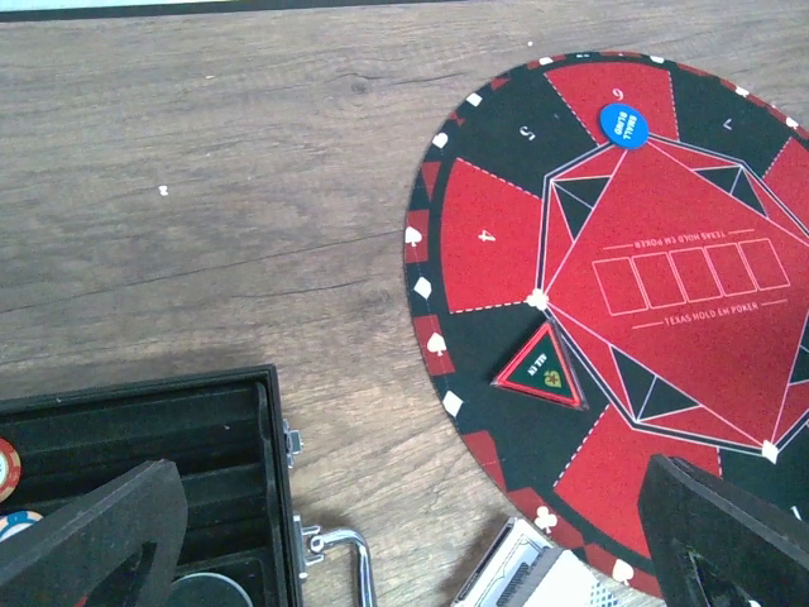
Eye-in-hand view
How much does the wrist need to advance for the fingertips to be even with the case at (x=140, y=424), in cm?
~15.5cm.
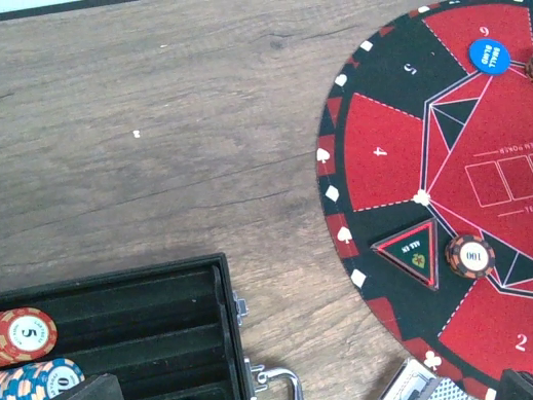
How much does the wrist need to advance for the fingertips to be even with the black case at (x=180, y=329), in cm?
~19.6cm.
